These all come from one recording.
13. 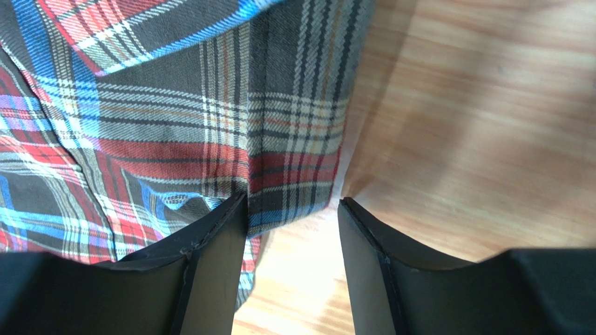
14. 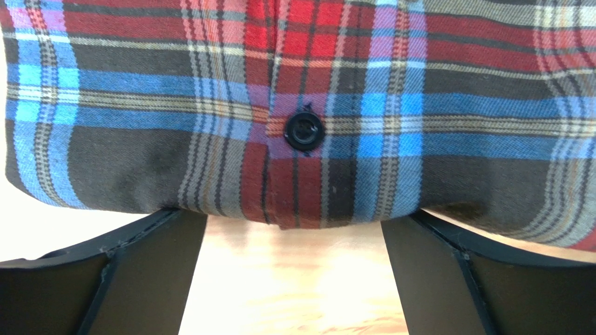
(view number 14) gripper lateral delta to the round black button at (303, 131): right: 0.4 centimeters
